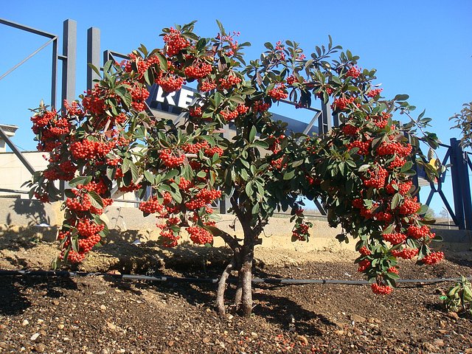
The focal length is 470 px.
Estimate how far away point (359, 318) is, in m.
4.531
